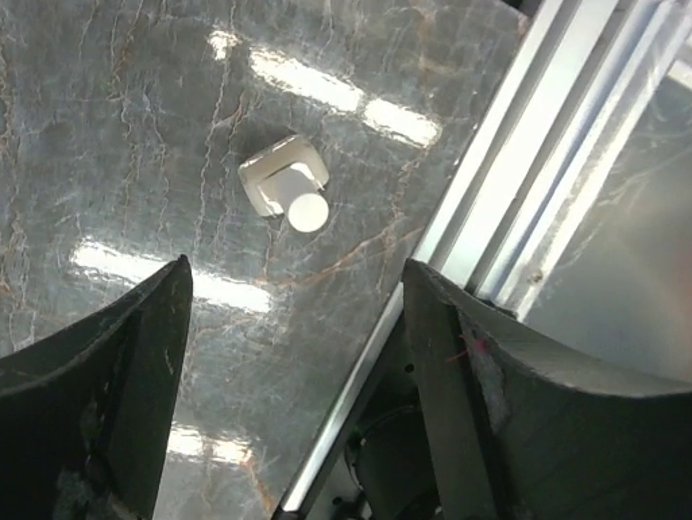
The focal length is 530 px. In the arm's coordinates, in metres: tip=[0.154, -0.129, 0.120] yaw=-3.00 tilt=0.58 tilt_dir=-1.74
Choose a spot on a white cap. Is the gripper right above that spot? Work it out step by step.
White cap: pixel (308, 212)
Where the gripper would land: (261, 192)
Offset right in the image ≈ 0.013 m
Offset up in the image ≈ 0.001 m
Image right, in the arm's axes = (cos(yaw), sin(yaw)) = (cos(-3.00), sin(-3.00)) = (-0.990, -0.141)
Image up, in the arm's axes = (-sin(yaw), cos(yaw)) = (0.141, -0.990)
Move = offset right · image right + offset up · image up = 0.013 · (-0.990, -0.141) + 0.001 · (0.141, -0.990) = (-0.013, -0.003) m
Target = tip + move = (0.154, -0.129) + (-0.013, -0.003) = (0.141, -0.132) m
Length of the move = √((-0.013)² + (-0.003)²) = 0.013 m
Lined up (within 0.02 m)? 0.013 < 0.02, so yes
